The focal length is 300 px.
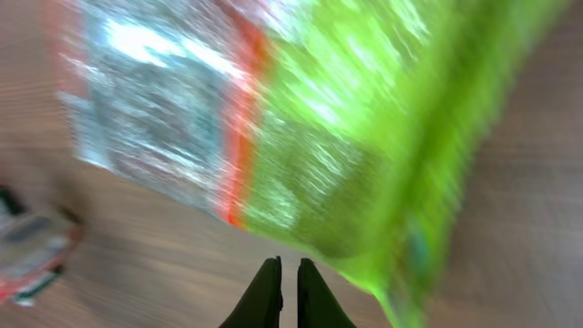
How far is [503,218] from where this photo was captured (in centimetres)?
9.3

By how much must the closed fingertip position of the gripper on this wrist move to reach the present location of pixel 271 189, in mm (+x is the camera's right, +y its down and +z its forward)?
(-7, -24, 24)

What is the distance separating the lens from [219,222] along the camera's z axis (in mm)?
149

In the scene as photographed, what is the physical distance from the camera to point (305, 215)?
11.6 centimetres

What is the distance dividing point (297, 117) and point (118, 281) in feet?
0.702

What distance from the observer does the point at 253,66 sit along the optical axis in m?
0.101

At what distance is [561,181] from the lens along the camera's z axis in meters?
0.083

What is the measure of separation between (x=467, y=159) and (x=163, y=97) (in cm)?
11.5

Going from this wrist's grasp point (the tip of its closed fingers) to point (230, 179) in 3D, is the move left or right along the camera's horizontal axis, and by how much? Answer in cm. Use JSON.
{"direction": "left", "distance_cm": 2.4}

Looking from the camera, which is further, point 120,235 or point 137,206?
point 120,235

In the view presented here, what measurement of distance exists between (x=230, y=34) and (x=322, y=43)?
0.109ft

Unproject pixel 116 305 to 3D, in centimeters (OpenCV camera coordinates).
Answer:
(-14.7, 12.2, 25.0)

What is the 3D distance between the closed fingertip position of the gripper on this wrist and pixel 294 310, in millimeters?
74

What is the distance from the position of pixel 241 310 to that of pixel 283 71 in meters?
0.071

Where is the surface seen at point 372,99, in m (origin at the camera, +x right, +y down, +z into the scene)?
(0.025, -0.019, 0.090)

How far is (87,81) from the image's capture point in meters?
0.144

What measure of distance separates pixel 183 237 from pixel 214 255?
0.021 metres

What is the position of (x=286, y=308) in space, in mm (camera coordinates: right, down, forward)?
(-1, 77, 157)

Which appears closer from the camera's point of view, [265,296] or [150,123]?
[265,296]

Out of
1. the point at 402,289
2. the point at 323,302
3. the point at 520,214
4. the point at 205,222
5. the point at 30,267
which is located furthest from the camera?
the point at 30,267

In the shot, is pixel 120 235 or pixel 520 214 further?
pixel 120 235

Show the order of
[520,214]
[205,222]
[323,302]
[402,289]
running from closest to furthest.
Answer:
[323,302]
[520,214]
[402,289]
[205,222]

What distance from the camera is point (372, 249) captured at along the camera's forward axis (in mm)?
112

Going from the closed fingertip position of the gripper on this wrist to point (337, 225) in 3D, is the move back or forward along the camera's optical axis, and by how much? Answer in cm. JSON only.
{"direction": "forward", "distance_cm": 1.7}

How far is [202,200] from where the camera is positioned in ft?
0.469

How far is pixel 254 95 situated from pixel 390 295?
0.097m

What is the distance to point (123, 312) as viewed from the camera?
25.0 centimetres
